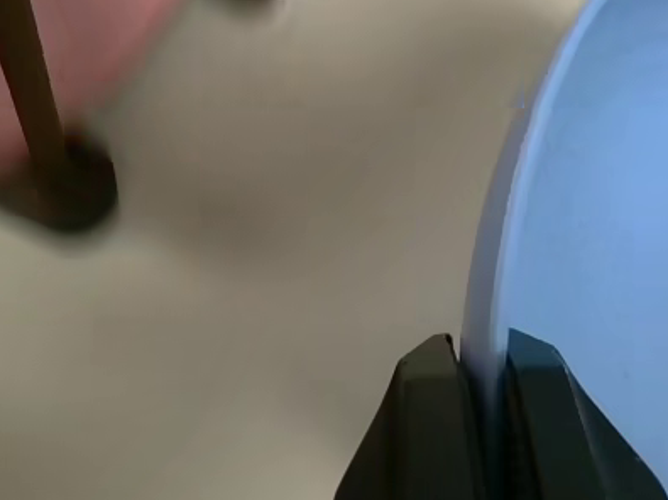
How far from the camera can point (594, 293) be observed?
122mm

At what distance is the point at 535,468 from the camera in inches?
2.52

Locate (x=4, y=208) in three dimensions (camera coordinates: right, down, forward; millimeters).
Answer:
(-82, -10, 178)

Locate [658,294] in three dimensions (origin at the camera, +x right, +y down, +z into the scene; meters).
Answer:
(0.067, 0.009, 0.133)

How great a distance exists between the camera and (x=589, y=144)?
0.412ft

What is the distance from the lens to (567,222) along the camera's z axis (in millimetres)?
120

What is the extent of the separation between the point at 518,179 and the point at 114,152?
13.3 centimetres

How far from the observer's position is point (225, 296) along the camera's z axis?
0.588ft

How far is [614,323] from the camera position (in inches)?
4.88

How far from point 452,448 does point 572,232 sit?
0.067 m

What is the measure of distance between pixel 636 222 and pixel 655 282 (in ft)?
0.044

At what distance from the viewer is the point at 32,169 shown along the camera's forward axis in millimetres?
172

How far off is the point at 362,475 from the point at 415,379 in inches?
0.54

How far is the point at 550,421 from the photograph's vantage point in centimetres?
6.9

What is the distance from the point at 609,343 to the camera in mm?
122

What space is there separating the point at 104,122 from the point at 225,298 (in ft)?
0.192

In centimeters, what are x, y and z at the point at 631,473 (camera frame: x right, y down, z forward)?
(3.1, 2.3, 6.5)
